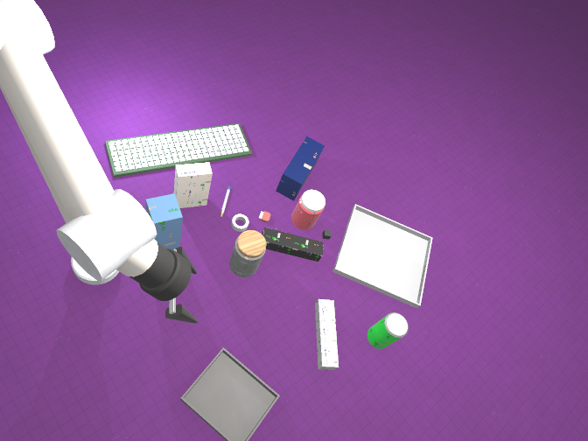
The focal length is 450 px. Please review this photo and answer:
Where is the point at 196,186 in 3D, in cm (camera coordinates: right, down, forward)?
(-26.9, -9.3, 124.3)

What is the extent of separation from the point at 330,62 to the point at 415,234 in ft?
2.600

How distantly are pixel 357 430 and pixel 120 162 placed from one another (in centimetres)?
98.6

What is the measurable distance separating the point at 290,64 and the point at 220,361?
115.2 cm

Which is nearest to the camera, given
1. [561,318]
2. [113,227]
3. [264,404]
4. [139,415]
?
[113,227]

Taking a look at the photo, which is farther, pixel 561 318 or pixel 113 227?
pixel 561 318

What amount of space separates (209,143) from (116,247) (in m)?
0.879

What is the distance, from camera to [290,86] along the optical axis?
66.64 inches

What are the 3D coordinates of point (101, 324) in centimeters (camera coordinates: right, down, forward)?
(-47.6, 25.5, 110.3)

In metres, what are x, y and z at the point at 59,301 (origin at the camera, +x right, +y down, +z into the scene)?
(-0.581, 0.200, 1.103)

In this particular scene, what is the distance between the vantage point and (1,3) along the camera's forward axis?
0.611m

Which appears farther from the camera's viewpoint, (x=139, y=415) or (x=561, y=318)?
(x=561, y=318)

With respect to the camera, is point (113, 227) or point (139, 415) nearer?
point (113, 227)

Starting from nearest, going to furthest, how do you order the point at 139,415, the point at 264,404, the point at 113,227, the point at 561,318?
1. the point at 113,227
2. the point at 139,415
3. the point at 264,404
4. the point at 561,318

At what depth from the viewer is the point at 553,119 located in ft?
6.585

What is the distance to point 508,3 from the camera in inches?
95.41

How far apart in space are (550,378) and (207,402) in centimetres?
100.0

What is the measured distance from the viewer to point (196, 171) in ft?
3.938

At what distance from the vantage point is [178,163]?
4.519 ft

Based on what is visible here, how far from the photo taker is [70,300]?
3.644 ft

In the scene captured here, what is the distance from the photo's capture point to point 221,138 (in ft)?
4.804

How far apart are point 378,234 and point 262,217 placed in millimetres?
376

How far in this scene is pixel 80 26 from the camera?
1.571 m
